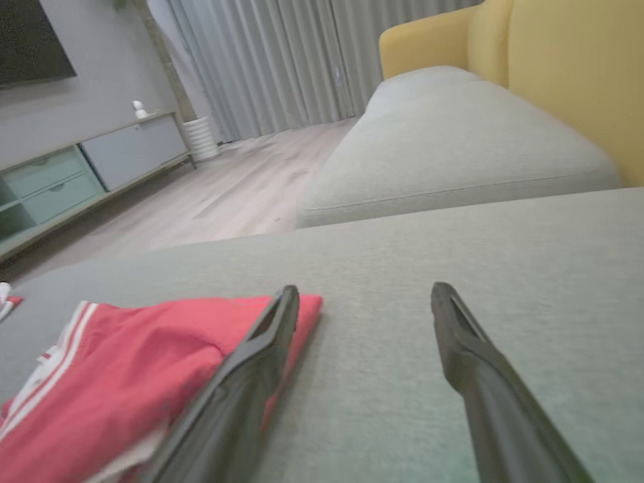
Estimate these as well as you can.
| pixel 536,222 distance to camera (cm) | 28.2 |
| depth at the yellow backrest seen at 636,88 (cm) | 45.5 |
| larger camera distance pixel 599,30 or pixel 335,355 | pixel 599,30 |
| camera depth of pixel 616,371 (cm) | 14.2 |
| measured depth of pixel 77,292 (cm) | 42.1 |
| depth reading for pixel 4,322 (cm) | 40.7 |
